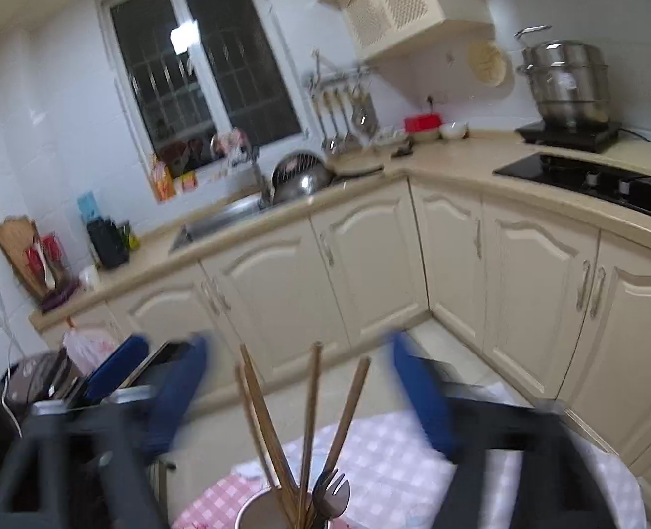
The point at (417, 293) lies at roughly 55 in from the camera.
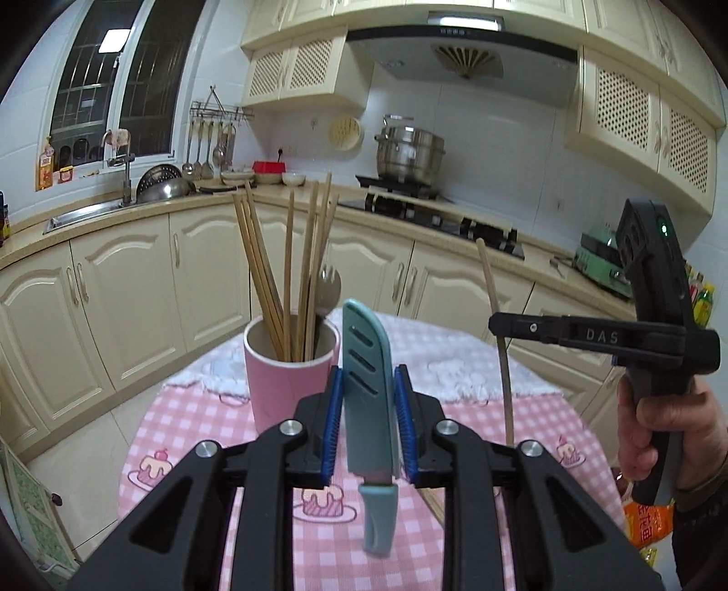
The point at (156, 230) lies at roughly 32 in from the camera.
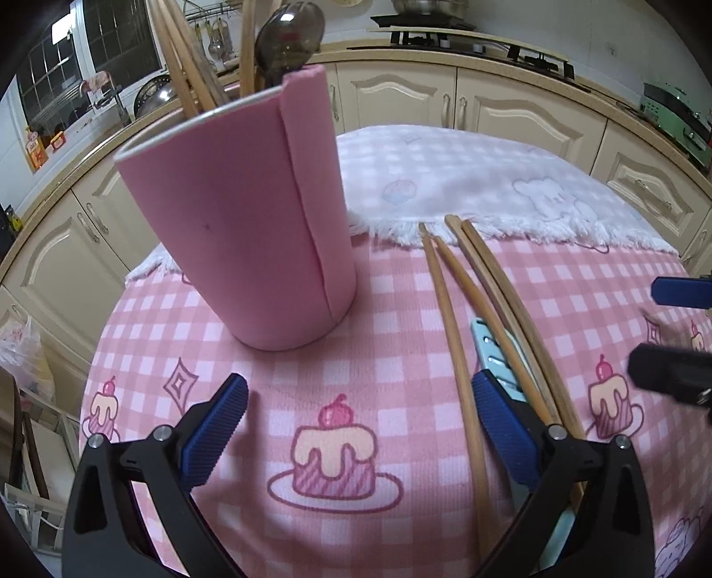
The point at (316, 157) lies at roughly 3 in from the camera.
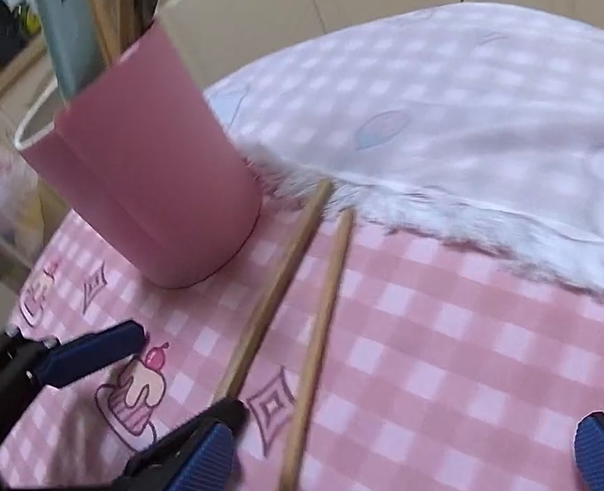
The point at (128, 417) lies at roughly 7 in from the camera.
